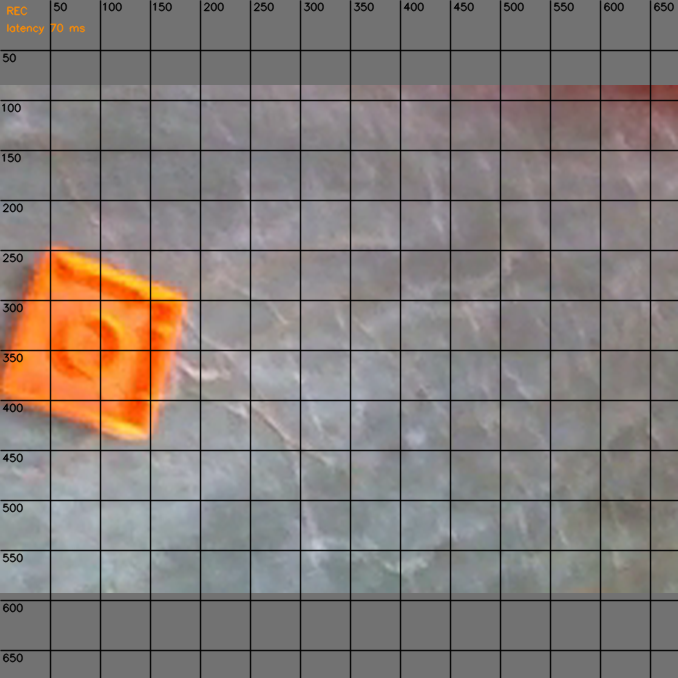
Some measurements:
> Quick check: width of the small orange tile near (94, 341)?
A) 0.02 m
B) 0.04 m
B
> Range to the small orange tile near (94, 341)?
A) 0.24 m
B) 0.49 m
A
